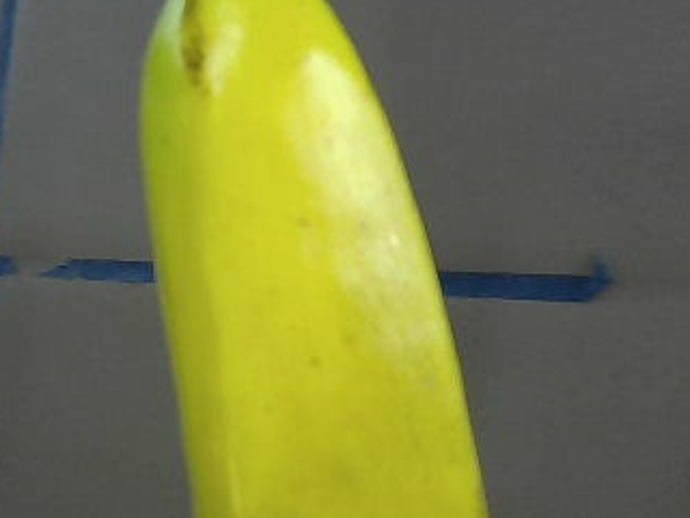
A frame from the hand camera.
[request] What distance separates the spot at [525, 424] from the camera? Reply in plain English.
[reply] 38.2 cm.
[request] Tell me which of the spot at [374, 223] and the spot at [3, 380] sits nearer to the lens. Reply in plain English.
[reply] The spot at [374, 223], by the look of it.
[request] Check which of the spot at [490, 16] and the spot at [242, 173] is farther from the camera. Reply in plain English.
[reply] The spot at [490, 16] is the farther one.
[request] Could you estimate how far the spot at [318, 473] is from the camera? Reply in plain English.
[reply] The depth is 11.6 cm.
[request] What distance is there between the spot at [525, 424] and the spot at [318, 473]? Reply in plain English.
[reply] Looks like 27.7 cm.
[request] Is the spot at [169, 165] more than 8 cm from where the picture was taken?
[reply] Yes.
